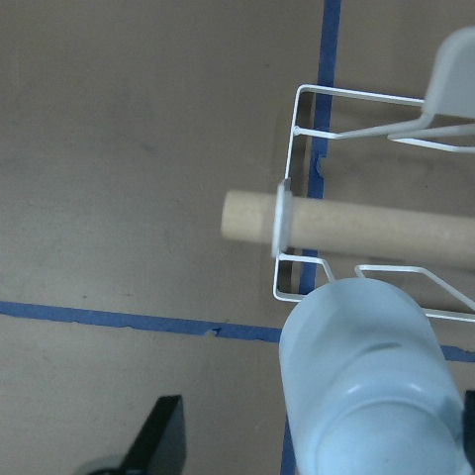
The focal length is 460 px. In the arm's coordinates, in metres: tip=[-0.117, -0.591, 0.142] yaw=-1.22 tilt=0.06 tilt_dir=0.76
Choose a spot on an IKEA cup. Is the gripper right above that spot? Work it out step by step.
IKEA cup: pixel (364, 376)
Going straight down, the gripper lands at: (320, 403)
Error right in the image ≈ 0.014 m
Error up in the image ≈ 0.014 m
Image right, in the arm's axes = (cos(yaw), sin(yaw)) = (cos(-1.22), sin(-1.22)) = (0.344, -0.939)
Image up, in the arm's axes = (-sin(yaw), cos(yaw)) = (0.939, 0.344)
Move = error right × image right + error up × image up = 0.014 × (0.344, -0.939) + 0.014 × (0.939, 0.344) = (0.018, -0.008) m
Goal = tip + move = (-0.117, -0.591) + (0.018, -0.008) = (-0.099, -0.599) m
Distance to move = √(0.018² + (-0.008)²) = 0.01970 m
Lined up (within 0.02 m)? 0.01970 < 0.02, so yes
